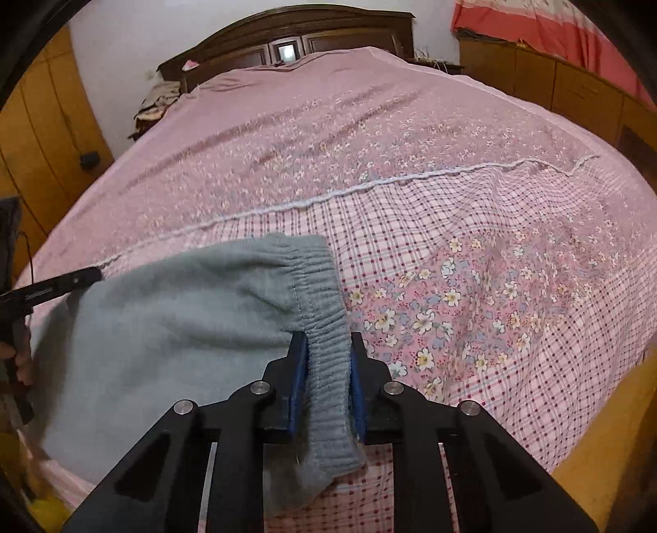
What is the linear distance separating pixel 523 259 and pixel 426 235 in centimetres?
7.3

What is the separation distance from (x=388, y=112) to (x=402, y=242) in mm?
253

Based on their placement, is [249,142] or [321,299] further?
[249,142]

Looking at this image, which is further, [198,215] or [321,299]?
[198,215]

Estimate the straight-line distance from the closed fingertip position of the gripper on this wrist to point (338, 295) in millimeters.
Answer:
26

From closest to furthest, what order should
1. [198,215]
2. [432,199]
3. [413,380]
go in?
[413,380] < [432,199] < [198,215]

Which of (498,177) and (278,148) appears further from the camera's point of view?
(278,148)

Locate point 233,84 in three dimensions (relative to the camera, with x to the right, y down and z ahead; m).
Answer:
(-0.579, -1.154, 1.130)

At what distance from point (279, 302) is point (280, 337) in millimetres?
18

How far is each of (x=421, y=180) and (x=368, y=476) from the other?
0.21 meters

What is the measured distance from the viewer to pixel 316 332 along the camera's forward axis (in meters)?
0.12

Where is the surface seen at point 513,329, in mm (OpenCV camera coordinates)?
(108, 32, 116)

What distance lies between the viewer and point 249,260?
141 millimetres

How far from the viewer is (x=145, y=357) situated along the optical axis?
124 mm

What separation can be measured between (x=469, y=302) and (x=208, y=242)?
7.51 inches

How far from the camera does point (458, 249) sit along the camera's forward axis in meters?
0.13

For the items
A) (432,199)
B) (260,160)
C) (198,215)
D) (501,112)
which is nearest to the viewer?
(432,199)

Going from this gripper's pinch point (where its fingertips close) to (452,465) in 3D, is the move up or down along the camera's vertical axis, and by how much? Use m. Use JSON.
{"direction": "down", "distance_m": 0.025}

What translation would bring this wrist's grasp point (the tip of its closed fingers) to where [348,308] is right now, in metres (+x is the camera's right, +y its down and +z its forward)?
(0.010, -0.017, 0.011)

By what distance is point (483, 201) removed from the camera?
0.15 meters

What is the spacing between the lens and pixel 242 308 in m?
0.14

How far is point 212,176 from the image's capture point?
0.26 metres

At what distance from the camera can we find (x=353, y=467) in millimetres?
83

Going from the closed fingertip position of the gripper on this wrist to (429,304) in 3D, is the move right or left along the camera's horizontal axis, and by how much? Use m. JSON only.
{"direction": "right", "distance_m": 0.051}

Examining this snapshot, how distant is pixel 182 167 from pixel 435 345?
1.235 feet

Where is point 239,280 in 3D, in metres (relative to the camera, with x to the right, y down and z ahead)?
(-0.053, 0.004, 0.142)

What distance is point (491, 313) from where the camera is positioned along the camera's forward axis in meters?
0.12
